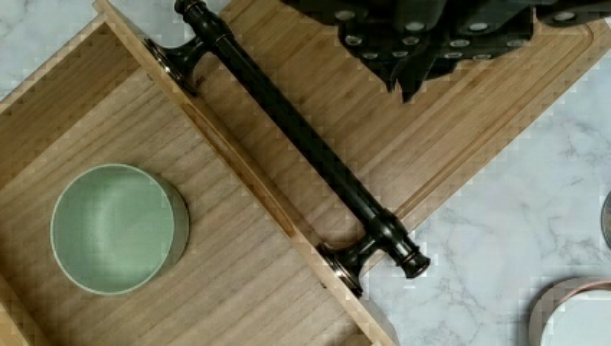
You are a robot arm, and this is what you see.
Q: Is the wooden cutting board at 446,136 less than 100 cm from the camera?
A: yes
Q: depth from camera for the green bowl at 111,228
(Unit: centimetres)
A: 43.0 cm
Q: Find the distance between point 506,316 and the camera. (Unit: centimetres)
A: 43.1 cm
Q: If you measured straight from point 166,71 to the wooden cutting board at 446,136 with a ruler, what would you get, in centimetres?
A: 26.5 cm
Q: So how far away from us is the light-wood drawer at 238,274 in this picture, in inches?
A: 16.7 in
